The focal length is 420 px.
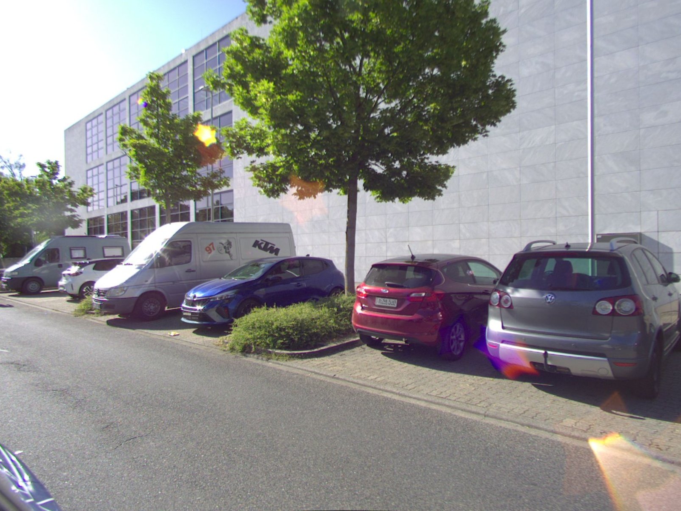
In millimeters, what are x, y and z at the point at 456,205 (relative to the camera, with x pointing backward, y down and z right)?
(-16197, -1869, 4428)

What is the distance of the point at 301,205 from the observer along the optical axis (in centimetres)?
2204

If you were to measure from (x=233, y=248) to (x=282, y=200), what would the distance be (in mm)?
11430

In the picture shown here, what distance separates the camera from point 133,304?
396 inches

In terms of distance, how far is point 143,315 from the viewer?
33.6 feet

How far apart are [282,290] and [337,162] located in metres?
2.89

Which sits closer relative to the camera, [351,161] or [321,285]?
[351,161]

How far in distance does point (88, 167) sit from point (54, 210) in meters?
25.0

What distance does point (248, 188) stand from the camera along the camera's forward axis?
987 inches

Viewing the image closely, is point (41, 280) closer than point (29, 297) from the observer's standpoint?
No

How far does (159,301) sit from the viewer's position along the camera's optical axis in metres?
10.5

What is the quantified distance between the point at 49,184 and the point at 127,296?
15.2 meters

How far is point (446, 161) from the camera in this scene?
9.39 metres

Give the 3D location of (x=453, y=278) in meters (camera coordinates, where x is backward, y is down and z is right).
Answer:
(-6.12, 0.32, 1.64)

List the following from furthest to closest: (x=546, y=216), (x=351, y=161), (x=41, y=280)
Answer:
1. (x=41, y=280)
2. (x=546, y=216)
3. (x=351, y=161)

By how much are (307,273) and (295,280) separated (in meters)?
0.46

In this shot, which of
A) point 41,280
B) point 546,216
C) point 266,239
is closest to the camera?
point 266,239

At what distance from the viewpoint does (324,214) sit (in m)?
20.9

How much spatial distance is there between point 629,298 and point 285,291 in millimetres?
6467

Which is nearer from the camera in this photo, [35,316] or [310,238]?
[35,316]

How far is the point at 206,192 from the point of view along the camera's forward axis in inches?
557

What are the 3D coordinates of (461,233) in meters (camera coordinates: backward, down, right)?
(-16.08, -0.82, 4.61)

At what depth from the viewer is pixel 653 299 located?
13.5 ft
